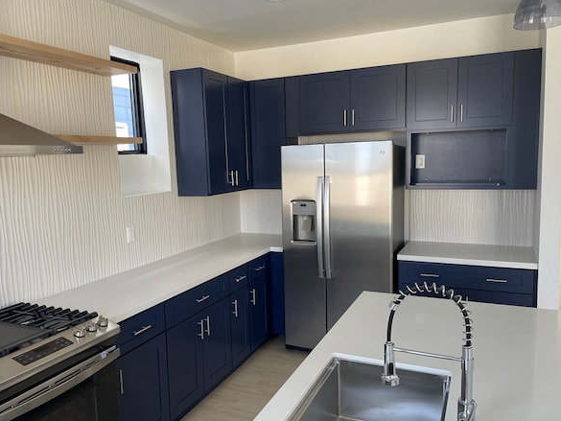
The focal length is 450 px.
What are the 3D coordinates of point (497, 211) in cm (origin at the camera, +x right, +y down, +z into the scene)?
(174, 1, 367)

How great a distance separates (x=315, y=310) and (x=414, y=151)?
5.10ft

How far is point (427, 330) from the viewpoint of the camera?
192 centimetres

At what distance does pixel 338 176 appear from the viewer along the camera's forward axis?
3.44 meters

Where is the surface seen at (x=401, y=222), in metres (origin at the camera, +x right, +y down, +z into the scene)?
(0.99, 0.10, 3.71)

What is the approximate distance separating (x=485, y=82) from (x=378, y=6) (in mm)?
965

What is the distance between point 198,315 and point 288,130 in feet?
6.04

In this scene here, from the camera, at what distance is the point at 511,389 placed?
1.43 m

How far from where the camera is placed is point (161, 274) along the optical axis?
2.95 metres

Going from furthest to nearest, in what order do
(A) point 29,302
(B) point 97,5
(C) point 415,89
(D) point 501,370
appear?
(C) point 415,89
(B) point 97,5
(A) point 29,302
(D) point 501,370

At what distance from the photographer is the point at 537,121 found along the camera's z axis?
10.5ft

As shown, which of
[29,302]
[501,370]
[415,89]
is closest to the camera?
[501,370]

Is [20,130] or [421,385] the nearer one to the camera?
[421,385]

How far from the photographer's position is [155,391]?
251 centimetres

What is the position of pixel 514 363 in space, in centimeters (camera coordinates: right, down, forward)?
(82, 54, 160)

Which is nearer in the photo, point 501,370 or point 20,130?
point 501,370

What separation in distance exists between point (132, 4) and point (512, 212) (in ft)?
10.5

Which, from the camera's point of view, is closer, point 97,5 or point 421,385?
point 421,385

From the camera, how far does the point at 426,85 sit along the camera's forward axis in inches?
137

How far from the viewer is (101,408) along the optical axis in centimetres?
203

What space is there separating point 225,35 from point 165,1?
3.04 ft

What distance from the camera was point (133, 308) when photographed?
2.29 m

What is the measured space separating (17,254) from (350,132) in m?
2.58
